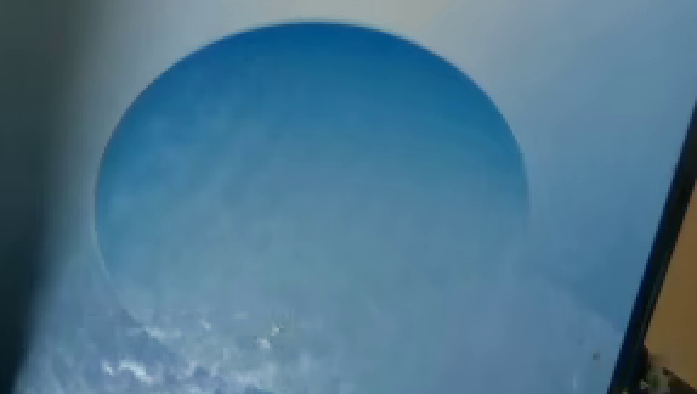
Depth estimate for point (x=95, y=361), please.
~8.7 centimetres
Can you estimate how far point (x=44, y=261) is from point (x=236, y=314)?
~2.1 centimetres
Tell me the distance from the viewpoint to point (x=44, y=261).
~8.0 centimetres
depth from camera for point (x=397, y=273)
~8.3 centimetres
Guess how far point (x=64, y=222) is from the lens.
~7.8 centimetres
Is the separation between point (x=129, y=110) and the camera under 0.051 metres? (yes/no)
no
